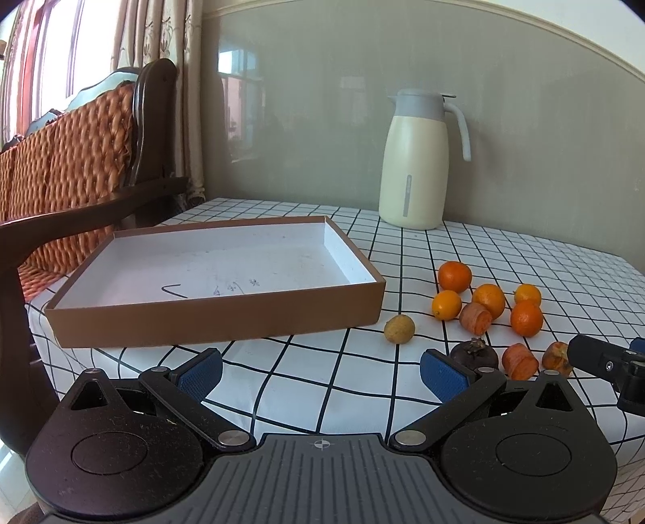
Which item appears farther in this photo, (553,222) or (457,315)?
(553,222)

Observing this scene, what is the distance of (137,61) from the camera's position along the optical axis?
556 mm

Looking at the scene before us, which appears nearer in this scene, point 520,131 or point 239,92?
point 520,131

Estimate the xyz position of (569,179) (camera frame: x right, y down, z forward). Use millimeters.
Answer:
(597, -243, 517)

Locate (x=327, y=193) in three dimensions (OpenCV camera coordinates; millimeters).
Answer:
(11, -204, 699)

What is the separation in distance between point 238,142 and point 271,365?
65.0 cm

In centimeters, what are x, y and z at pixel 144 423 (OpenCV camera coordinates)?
(-4.4, 3.6, 5.9)

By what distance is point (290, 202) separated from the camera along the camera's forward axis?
732 millimetres

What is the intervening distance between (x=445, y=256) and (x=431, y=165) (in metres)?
0.176

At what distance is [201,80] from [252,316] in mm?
739

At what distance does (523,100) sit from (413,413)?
69.9 centimetres

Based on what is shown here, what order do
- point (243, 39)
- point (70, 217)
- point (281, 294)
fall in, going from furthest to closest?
point (243, 39) → point (70, 217) → point (281, 294)

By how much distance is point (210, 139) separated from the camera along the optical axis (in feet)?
2.317

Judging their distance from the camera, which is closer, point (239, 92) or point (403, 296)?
point (403, 296)

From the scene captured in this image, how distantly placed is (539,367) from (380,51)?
66.9 centimetres

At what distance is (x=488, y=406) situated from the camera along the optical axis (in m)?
0.074

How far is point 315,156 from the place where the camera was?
67.0cm

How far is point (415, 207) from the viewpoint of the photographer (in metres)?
0.525

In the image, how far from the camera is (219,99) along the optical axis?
2.144ft

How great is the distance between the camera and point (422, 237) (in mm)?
514

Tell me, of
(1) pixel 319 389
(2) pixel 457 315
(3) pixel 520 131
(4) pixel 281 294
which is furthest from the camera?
(3) pixel 520 131

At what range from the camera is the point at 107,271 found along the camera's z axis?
32.8 centimetres

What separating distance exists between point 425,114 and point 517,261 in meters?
0.307
